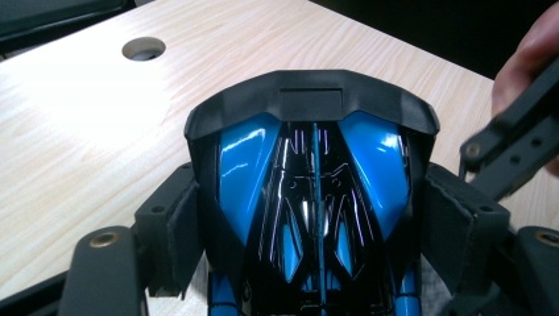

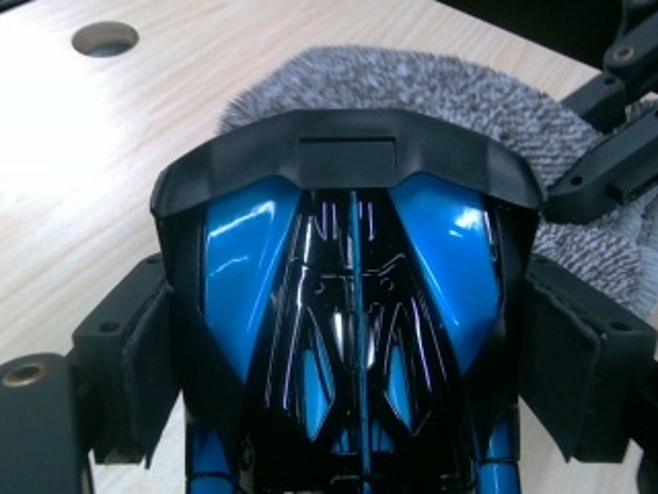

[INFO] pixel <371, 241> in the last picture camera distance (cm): 7.9
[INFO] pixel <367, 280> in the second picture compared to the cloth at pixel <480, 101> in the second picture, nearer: pixel <367, 280> in the second picture
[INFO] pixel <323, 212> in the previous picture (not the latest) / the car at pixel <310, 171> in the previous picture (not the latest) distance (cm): 1.2
